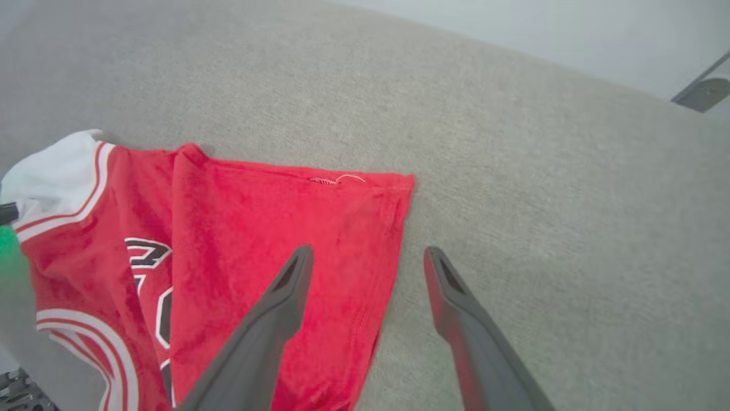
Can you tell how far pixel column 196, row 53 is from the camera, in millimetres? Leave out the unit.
305
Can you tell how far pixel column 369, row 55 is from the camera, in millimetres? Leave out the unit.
286
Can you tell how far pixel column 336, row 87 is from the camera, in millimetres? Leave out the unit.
270
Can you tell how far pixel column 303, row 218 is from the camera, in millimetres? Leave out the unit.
219
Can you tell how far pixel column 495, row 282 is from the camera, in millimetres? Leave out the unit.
197
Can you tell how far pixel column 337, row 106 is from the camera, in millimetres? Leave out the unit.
260
